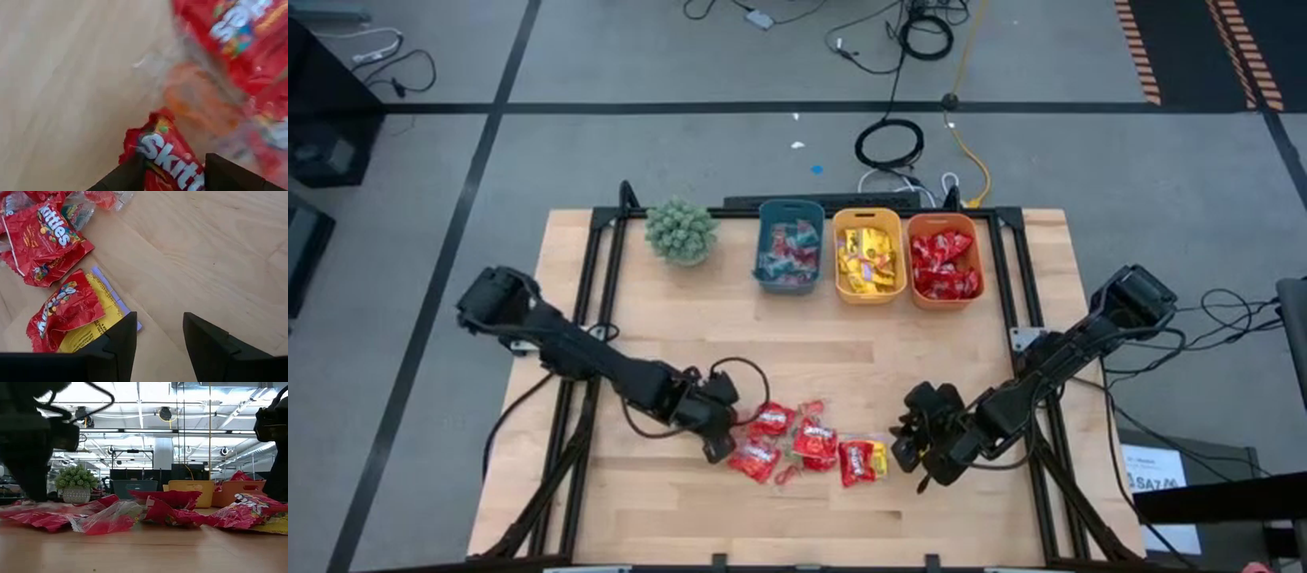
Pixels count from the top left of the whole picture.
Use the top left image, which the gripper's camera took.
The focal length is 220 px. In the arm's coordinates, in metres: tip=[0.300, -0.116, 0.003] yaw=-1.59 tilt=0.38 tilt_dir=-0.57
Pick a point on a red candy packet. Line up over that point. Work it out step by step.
Red candy packet: pixel (171, 185)
Where the gripper would land: (173, 163)
Error right in the picture ≈ -0.004 m
Error up in the picture ≈ -0.007 m
Picture right, in the arm's axes = (cos(yaw), sin(yaw)) = (cos(-1.59), sin(-1.59)) = (-0.019, -1.000)
Picture up, in the arm's axes = (-sin(yaw), cos(yaw)) = (1.000, -0.019)
Move = error right · picture right + error up · picture up = -0.004 · (-0.019, -1.000) + (-0.007) · (1.000, -0.019) = (-0.007, 0.004) m
New position = tip + move = (0.300, -0.116) + (-0.007, 0.004) = (0.293, -0.112) m
Length of the move = √((-0.007)² + 0.004²) = 0.008 m
Lined up to begin with (within 0.02 m)? 0.008 < 0.02, so yes
